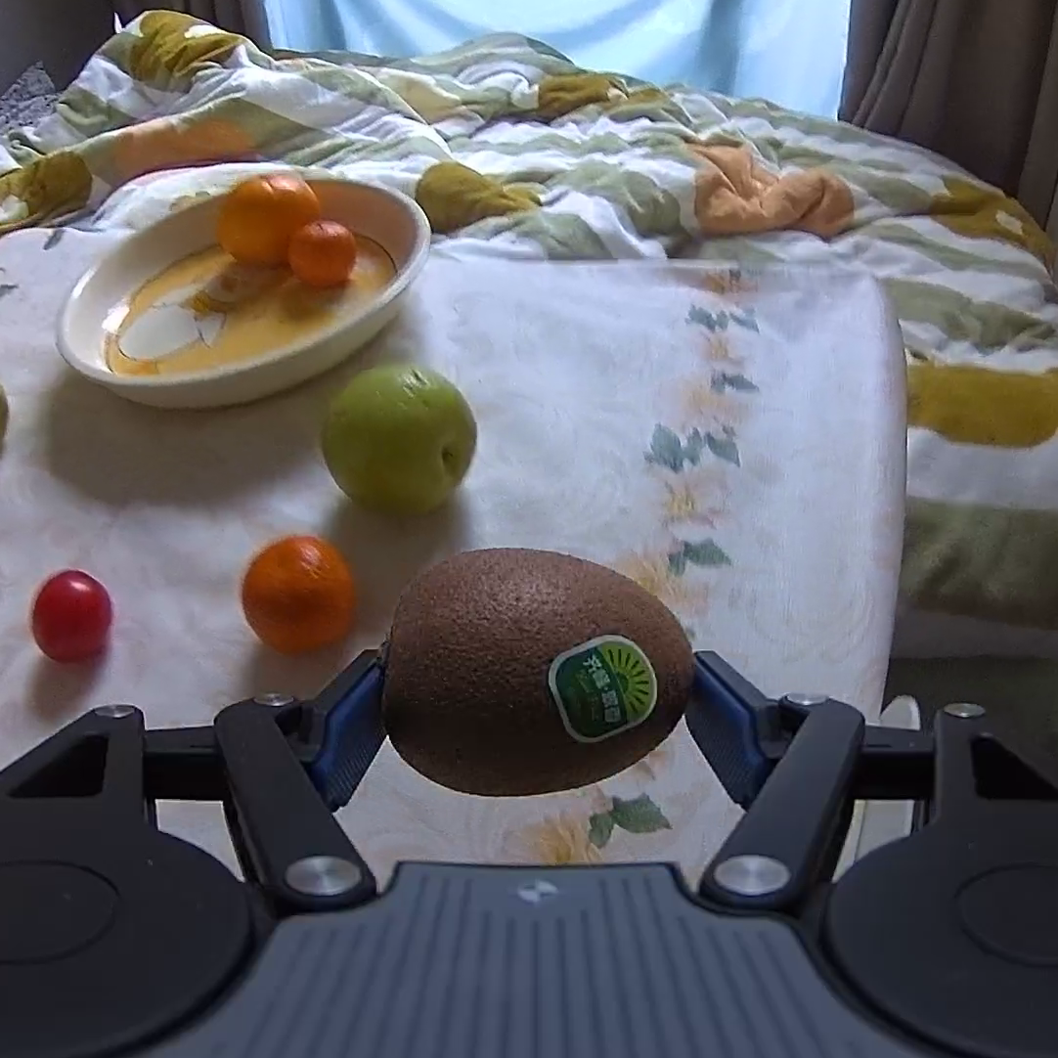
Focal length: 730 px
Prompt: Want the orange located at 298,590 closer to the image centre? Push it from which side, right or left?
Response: left

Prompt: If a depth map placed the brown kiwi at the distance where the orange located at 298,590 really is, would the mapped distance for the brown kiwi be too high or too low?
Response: too high

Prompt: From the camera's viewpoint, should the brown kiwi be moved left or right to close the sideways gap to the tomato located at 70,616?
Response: left

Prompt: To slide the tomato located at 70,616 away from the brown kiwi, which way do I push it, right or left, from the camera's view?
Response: left

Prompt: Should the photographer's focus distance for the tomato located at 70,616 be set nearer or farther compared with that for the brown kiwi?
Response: farther

